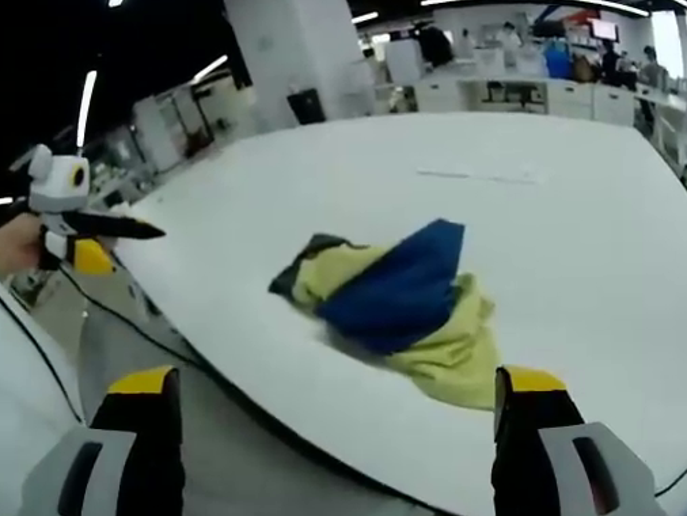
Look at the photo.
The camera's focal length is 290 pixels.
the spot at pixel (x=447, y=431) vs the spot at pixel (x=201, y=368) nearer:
spot at pixel (x=447, y=431)
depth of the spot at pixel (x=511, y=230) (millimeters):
400
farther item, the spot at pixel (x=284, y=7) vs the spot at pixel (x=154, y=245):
spot at pixel (x=284, y=7)
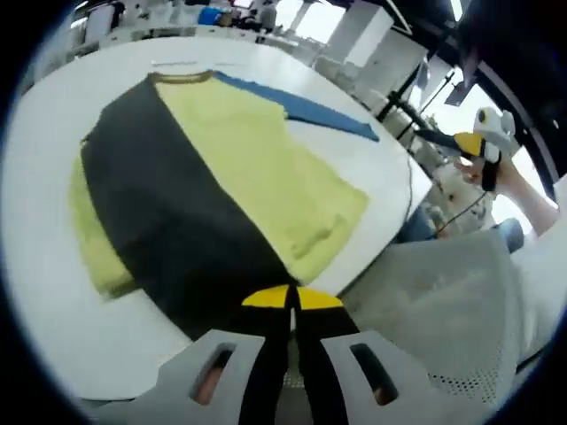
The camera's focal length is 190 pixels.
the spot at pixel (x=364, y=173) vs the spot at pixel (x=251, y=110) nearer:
spot at pixel (x=251, y=110)
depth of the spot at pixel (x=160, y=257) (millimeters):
100
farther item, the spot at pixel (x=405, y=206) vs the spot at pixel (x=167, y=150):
spot at pixel (x=405, y=206)
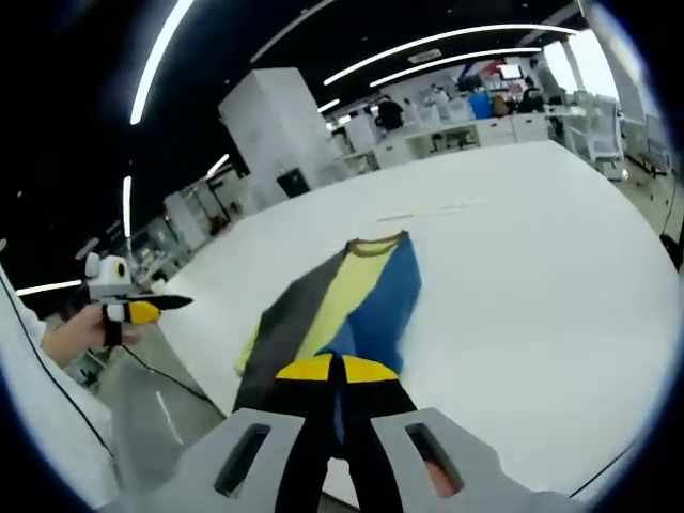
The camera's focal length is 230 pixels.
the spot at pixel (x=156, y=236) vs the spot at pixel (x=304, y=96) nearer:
spot at pixel (x=304, y=96)
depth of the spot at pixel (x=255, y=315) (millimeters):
481
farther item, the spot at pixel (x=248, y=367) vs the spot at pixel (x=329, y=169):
spot at pixel (x=329, y=169)
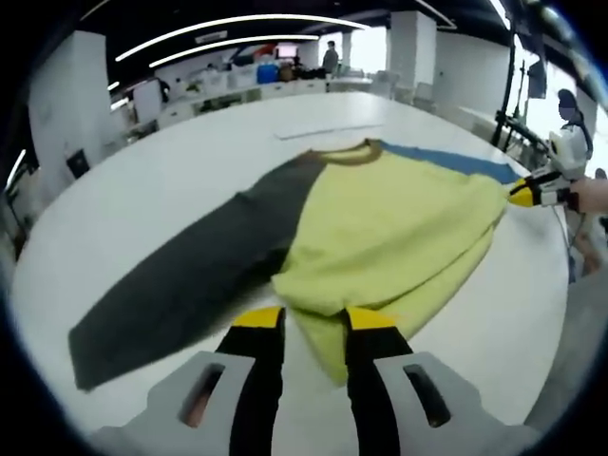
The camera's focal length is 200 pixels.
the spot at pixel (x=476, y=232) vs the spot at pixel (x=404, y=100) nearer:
spot at pixel (x=476, y=232)
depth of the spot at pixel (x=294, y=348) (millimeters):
115
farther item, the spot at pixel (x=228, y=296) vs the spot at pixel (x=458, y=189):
spot at pixel (x=458, y=189)
